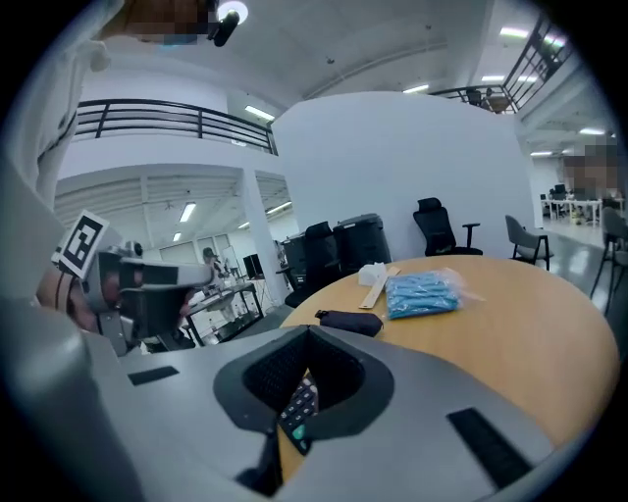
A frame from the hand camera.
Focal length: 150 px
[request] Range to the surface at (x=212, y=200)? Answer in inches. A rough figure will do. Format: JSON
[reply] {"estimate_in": 121}
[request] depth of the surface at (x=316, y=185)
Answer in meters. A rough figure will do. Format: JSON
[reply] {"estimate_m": 2.35}
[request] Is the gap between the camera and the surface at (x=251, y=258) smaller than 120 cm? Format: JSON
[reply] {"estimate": false}
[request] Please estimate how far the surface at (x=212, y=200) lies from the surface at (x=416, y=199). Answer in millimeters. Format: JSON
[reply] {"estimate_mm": 4062}
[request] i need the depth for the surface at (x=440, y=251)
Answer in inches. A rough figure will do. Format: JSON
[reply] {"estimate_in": 55}
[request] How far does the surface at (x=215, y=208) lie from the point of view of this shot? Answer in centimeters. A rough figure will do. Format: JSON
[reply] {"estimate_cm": 348}
